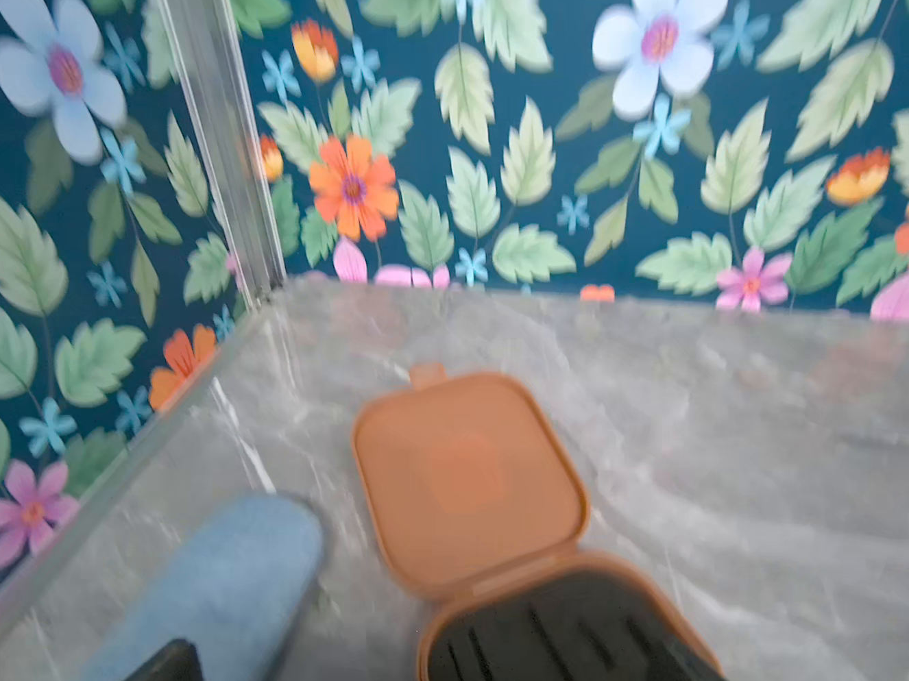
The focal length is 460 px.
<question>Suppose a sheet of paper hides the photo's right half. Would most of the pale blue oblong case near 223,598 be hidden?</question>
<answer>no</answer>
<question>Is the pale blue oblong case near 223,598 less or more of a hazard to an arm working on the right side of the view than to one on the left?</question>
<answer>less</answer>
